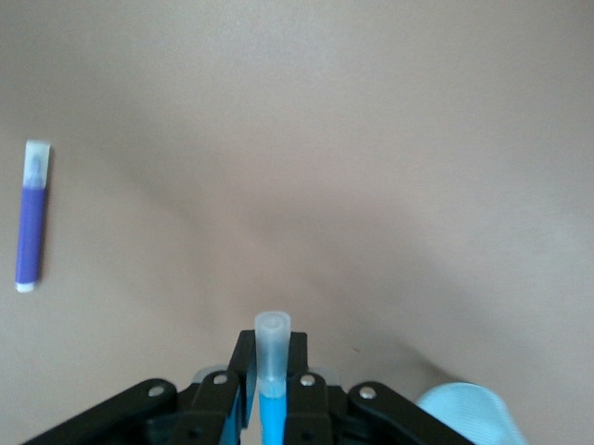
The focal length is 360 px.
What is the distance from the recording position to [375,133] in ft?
0.871

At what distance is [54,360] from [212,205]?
0.755ft

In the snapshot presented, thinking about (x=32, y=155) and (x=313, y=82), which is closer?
(x=313, y=82)

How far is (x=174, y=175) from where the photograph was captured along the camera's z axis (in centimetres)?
28.6

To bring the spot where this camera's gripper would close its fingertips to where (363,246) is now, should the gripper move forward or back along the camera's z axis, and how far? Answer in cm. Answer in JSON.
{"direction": "forward", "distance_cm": 12.6}

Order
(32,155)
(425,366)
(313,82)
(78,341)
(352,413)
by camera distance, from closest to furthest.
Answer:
(352,413)
(313,82)
(32,155)
(425,366)
(78,341)

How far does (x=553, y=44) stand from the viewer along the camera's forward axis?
9.49 inches

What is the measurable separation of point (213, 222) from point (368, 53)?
17.4 centimetres

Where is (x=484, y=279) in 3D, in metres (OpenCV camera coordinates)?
(0.150, 0.045, 0.289)

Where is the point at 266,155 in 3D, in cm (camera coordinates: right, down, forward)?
(-2.5, -5.3, 27.6)

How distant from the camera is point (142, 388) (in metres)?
0.110

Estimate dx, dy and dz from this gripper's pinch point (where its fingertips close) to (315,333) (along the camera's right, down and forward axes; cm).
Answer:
(2.5, 3.6, 15.1)

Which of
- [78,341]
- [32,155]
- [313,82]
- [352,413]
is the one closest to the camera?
[352,413]

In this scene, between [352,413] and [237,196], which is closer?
[352,413]

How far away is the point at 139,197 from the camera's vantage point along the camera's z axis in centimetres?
29.3

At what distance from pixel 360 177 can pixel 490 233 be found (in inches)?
4.37

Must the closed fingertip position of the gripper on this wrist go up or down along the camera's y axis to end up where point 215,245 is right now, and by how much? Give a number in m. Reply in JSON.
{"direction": "up", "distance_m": 0.042}

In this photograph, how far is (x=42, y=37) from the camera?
0.265 meters

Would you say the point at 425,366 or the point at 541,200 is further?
the point at 425,366

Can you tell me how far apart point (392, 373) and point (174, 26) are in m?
0.332

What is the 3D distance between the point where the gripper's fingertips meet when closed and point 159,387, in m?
0.062

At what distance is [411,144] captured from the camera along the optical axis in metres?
0.266

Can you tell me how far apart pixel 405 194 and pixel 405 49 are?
103 mm

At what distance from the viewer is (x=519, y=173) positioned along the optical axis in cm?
26.5

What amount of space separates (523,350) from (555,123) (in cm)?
18.7

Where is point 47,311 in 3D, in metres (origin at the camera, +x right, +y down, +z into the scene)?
(-0.234, 0.082, 0.331)

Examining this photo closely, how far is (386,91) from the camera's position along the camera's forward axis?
0.844ft
